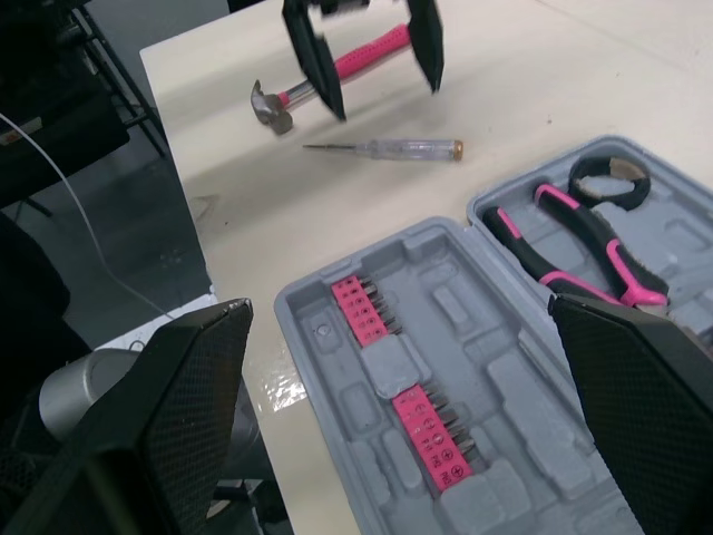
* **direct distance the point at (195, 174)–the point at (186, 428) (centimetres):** 35.1
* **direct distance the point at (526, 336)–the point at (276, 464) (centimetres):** 14.2
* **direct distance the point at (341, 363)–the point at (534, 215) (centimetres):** 15.3
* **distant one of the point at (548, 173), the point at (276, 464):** point at (548, 173)
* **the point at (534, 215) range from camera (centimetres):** 27.5
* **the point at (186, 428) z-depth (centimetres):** 6.5
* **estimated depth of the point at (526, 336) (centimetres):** 22.5
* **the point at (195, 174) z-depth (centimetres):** 37.8
